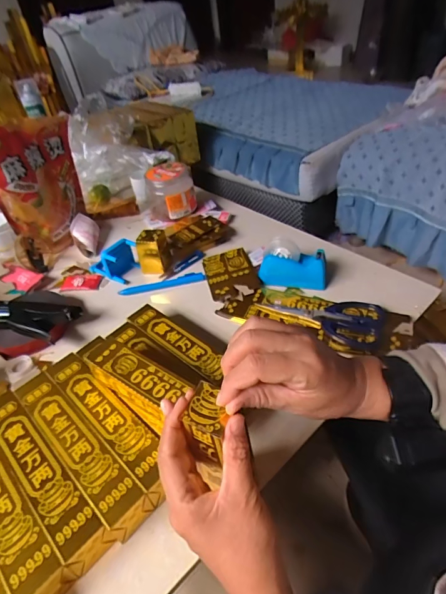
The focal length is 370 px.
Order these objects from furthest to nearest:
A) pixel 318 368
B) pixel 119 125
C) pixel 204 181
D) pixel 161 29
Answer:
pixel 161 29 → pixel 204 181 → pixel 119 125 → pixel 318 368

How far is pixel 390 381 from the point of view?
34.7 cm

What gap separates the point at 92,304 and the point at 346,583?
768mm

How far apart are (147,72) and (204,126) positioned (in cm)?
98.0

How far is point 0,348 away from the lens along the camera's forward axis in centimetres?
58.1

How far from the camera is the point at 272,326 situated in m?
0.320

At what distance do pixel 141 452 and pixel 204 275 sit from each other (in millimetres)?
345

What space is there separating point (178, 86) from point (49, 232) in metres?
1.459

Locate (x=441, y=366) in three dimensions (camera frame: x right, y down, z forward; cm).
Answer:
(19.7, 6.2, 34.0)

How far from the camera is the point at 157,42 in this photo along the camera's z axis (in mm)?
2217

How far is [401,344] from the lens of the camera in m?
0.527

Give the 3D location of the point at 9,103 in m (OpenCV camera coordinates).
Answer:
(-0.886, -0.807, 1.489)

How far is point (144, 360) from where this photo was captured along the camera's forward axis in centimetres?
45.2

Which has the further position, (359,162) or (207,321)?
(359,162)

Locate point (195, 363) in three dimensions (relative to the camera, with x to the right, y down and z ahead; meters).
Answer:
(-0.036, 0.087, 0.498)

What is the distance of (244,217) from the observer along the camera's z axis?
0.847 meters

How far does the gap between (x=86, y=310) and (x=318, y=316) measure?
1.296 feet

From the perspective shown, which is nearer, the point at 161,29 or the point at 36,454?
the point at 36,454

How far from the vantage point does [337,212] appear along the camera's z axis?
145.9 centimetres

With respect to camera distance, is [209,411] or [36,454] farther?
[36,454]

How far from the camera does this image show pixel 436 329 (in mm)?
910

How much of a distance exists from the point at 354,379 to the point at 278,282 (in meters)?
0.337

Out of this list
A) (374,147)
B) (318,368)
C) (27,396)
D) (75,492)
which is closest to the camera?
(318,368)
